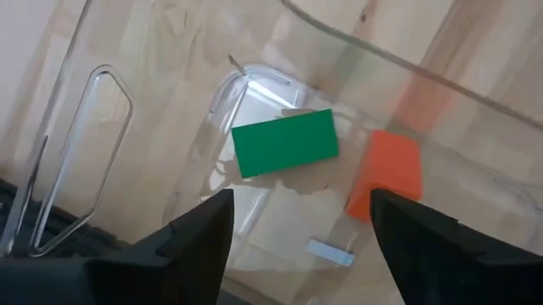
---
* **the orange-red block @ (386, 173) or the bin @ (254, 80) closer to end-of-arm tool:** the orange-red block
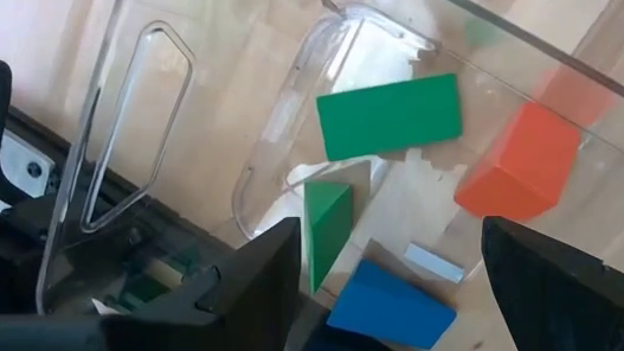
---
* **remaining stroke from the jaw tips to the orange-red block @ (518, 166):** 5.4 centimetres
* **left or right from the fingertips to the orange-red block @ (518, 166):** right
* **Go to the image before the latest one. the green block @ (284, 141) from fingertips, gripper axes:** left by 0.4 centimetres, up by 0.6 centimetres, forward by 6.4 centimetres
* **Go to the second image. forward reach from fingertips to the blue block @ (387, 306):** 8.0 centimetres
